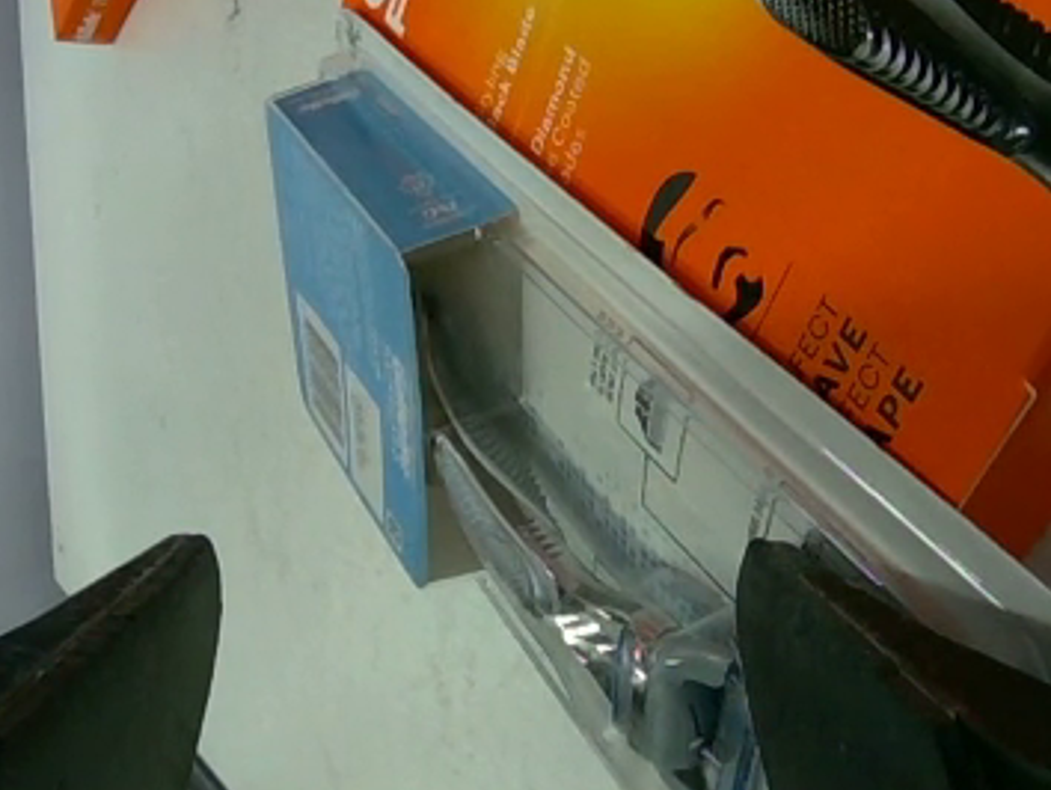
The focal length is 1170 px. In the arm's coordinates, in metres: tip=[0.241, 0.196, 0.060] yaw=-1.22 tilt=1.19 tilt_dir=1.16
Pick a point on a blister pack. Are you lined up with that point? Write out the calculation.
Blister pack: at (577, 536)
Going straight down, the gripper lands at: (680, 509)
Gap right in the image ≈ -0.026 m
Gap up in the image ≈ -0.011 m
Image right, in the arm's axes = (cos(yaw), sin(yaw)) = (cos(-1.22), sin(-1.22)) = (0.344, -0.939)
Image up, in the arm's axes = (-sin(yaw), cos(yaw)) = (0.939, 0.344)
Move = gap right * image right + gap up * image up = -0.026 * (0.344, -0.939) + (-0.011) * (0.939, 0.344) = (-0.019, 0.021) m
Goal = tip + move = (0.241, 0.196) + (-0.019, 0.021) = (0.222, 0.217) m
Length of the move = sqrt((-0.019)^2 + 0.021^2) = 0.028 m
Lined up (within 0.02 m)? 0.028 >= 0.02, so no
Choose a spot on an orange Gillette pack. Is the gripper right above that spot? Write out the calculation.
Orange Gillette pack: at (844, 16)
Going straight down, the gripper lands at: (680, 509)
Gap right in the image ≈ 0.026 m
Gap up in the image ≈ 0.065 m
Image right, in the arm's axes = (cos(yaw), sin(yaw)) = (cos(-1.22), sin(-1.22)) = (0.344, -0.939)
Image up, in the arm's axes = (-sin(yaw), cos(yaw)) = (0.939, 0.344)
Move = gap right * image right + gap up * image up = 0.026 * (0.344, -0.939) + 0.065 * (0.939, 0.344) = (0.070, -0.002) m
Goal = tip + move = (0.241, 0.196) + (0.070, -0.002) = (0.311, 0.194) m
Length of the move = sqrt(0.070^2 + (-0.002)^2) = 0.070 m
Lined up (within 0.02 m)? 0.070 >= 0.02, so no
